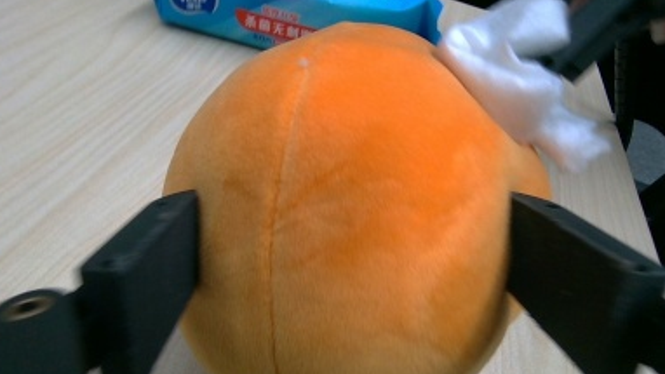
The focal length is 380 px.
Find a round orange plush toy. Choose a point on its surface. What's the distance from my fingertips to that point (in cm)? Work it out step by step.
Where the fingertips would meet: pixel (347, 211), depth ≈ 11.4 cm
Round orange plush toy: pixel (347, 213), depth ≈ 7.3 cm
Ahead = object depth - fingertip depth = 7.3 - 11.4 = -4.1 cm
Right of the fingertips ≈ -0.3 cm
Down from the fingertips ≈ -0.2 cm
Distance = √(ahead² + right² + down²) = √((-4.1)² + (-0.3)² + (-0.2)²) = 4.1 cm
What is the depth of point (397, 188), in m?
0.073
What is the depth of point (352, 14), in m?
0.237
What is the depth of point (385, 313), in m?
0.070
